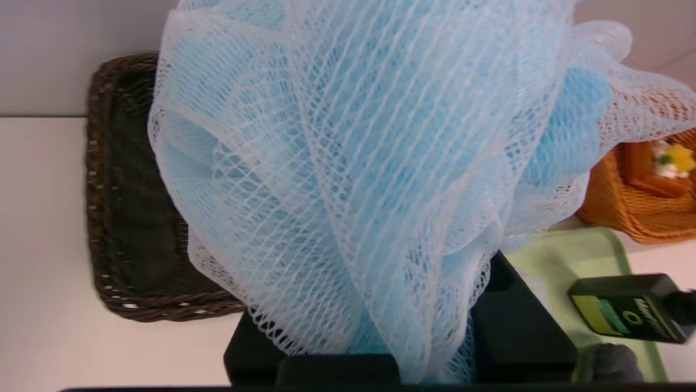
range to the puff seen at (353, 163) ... 6.0 cm.
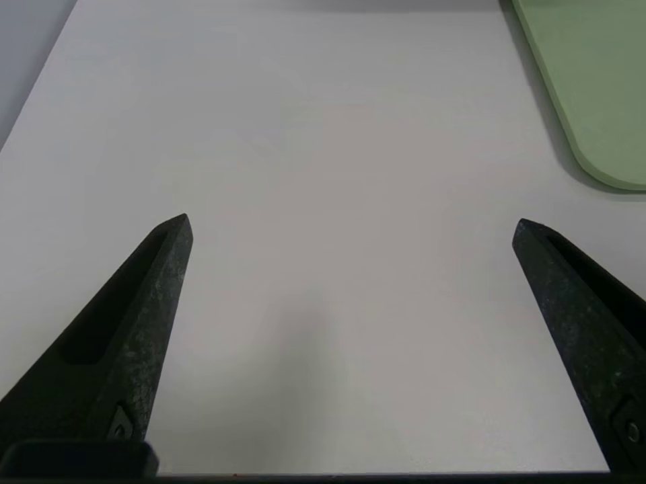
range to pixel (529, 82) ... 35.8 cm.
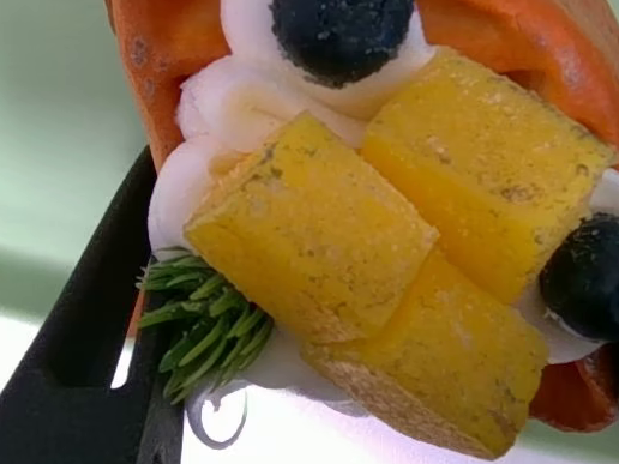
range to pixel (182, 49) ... 8.8 cm.
